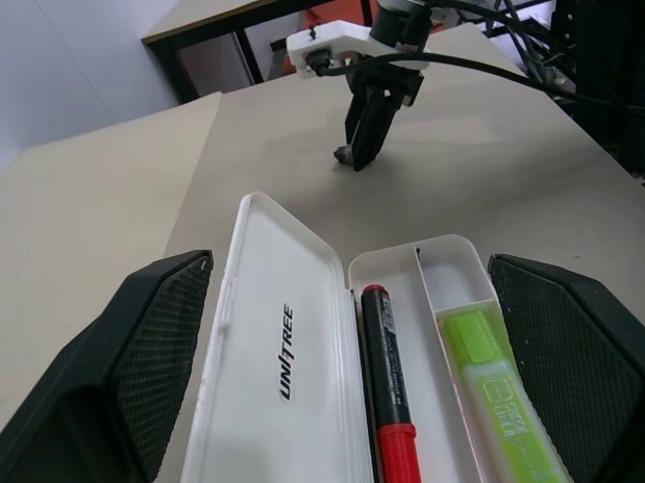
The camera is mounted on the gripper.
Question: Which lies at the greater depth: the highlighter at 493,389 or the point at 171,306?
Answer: highlighter at 493,389

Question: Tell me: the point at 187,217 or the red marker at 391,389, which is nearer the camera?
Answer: red marker at 391,389

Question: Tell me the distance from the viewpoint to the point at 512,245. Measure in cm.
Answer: 27.6

